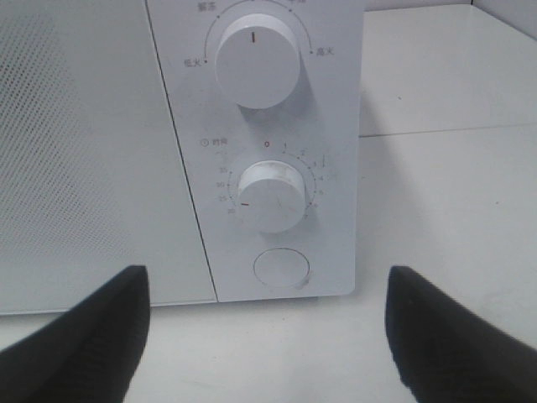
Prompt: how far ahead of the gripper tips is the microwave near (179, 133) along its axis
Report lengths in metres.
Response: Around 0.111 metres forward.

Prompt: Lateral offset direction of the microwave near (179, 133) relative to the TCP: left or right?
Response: left

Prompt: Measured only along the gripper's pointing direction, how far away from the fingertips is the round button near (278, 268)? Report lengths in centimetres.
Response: About 13.0 centimetres along the axis.

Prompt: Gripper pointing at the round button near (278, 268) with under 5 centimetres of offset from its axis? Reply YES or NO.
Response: NO

